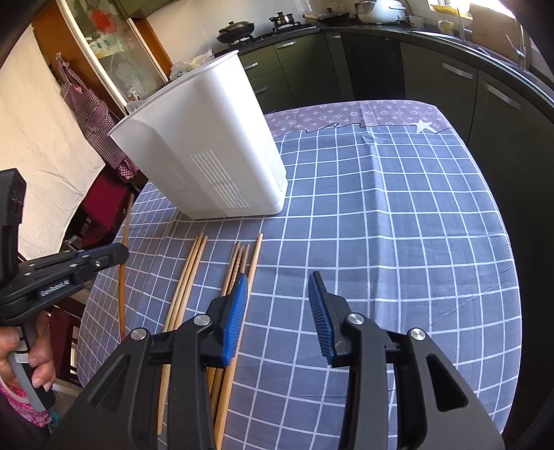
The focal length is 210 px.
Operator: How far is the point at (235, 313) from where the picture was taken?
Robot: 0.084 meters
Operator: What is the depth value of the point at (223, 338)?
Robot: 0.068 meters
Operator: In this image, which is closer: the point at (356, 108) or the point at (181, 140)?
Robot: The point at (181, 140)
